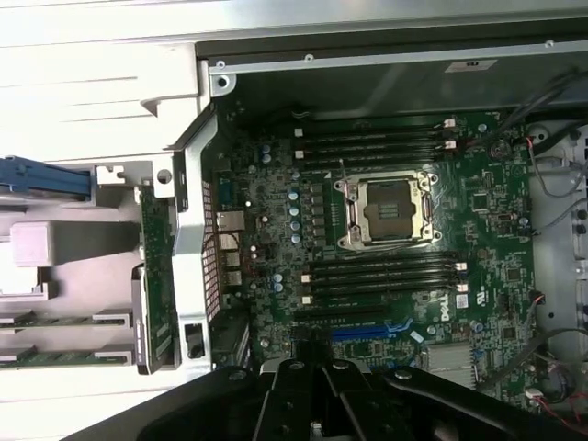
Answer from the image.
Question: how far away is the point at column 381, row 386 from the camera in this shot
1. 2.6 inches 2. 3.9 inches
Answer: 2.

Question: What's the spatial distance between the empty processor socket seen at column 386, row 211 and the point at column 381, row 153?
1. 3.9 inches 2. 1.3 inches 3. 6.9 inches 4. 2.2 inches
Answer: 4.

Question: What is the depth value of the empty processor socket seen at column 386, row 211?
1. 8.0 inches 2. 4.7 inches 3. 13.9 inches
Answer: 3.

